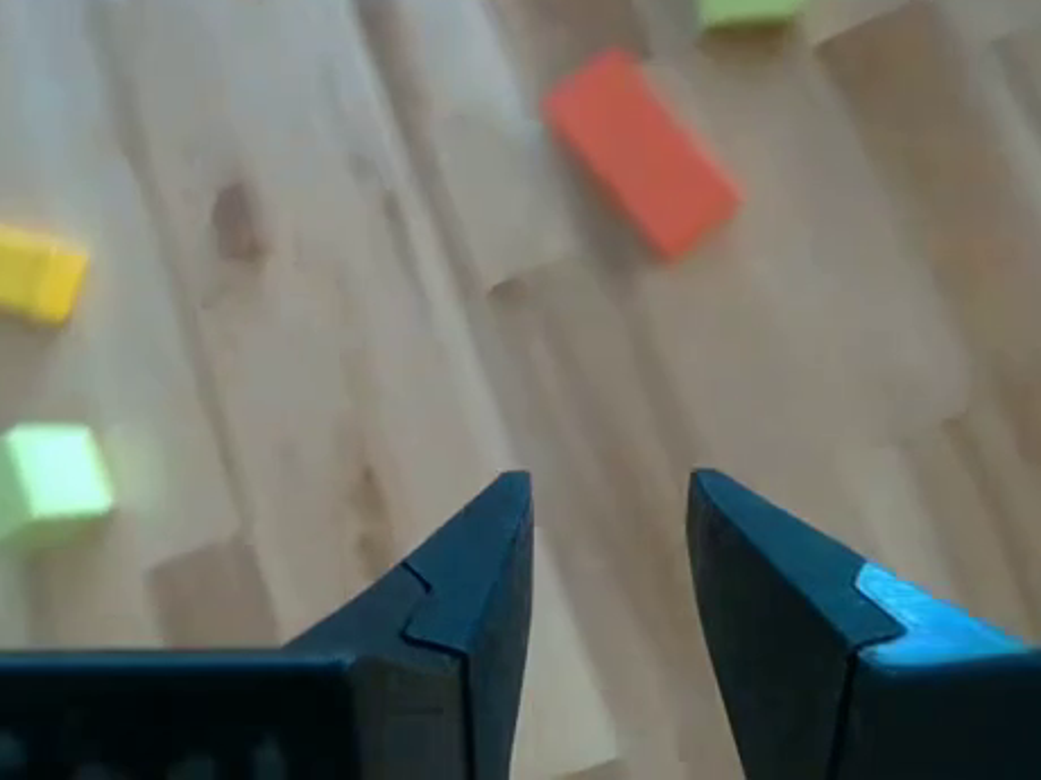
Would moving the gripper leftward in the image take it from the green block at (x=32, y=487) toward the red rectangular block at (x=612, y=120)?
Answer:
no
To drag a cursor across this photo from the green block at (x=32, y=487) to the red rectangular block at (x=612, y=120), which way would you move the mouse, right or left?
Answer:
right
